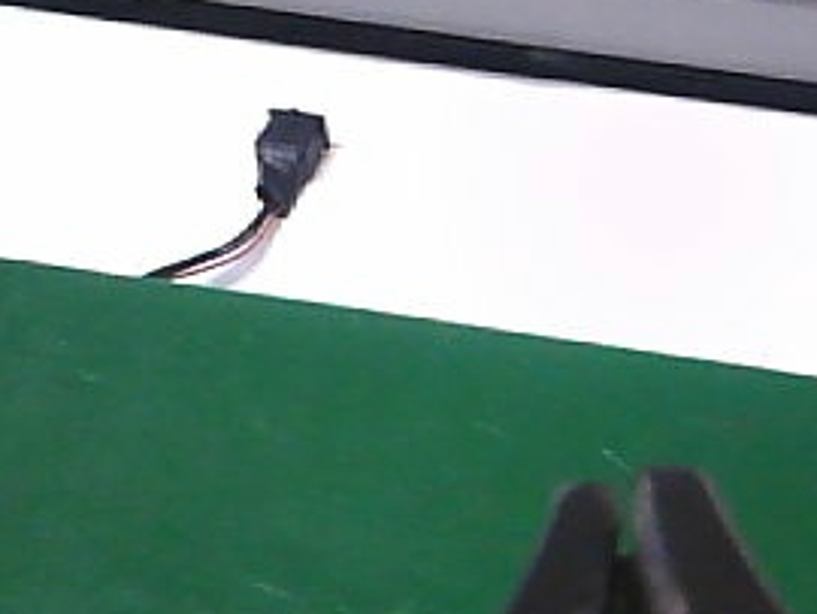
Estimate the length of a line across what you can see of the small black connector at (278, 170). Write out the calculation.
Real size ≈ 3.6 cm
Edge pixels: (263, 202), (308, 113)
Size in pixels = √((308 - 263)² + (202 - 113)²) = 100 px
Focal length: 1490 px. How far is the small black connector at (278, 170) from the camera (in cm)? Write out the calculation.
Distance from the camera = focal length · real size / size in pixels = 1490 · 3.6 / 100 = 53.6 cm
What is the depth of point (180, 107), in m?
0.54
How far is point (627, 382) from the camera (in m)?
0.37
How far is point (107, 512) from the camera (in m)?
0.35
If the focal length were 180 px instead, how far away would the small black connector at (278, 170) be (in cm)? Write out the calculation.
Distance from the camera = focal length · real size / size in pixels = 180 · 3.6 / 100 = 6.5 cm
